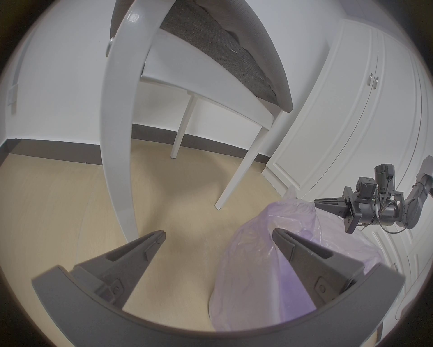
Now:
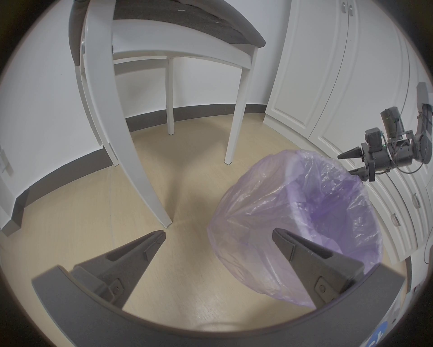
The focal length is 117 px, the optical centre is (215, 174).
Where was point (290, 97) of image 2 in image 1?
[293, 158]
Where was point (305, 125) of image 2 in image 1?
[301, 187]
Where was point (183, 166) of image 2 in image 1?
[173, 196]
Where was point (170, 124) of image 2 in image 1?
[175, 148]
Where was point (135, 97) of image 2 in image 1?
[153, 109]
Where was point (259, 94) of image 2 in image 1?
[266, 146]
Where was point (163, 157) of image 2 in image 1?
[157, 179]
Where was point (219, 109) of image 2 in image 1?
[226, 149]
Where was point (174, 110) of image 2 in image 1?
[185, 135]
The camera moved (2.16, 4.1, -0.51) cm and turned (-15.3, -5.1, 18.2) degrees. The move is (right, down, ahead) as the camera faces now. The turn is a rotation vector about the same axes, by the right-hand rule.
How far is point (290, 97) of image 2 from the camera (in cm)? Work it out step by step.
In image 1: (293, 158)
Lens distortion: too large to triangulate
Depth by eye ~ 61.4 cm
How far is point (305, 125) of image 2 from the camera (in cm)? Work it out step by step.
In image 1: (301, 187)
Lens distortion: too large to triangulate
Depth by eye ~ 60.1 cm
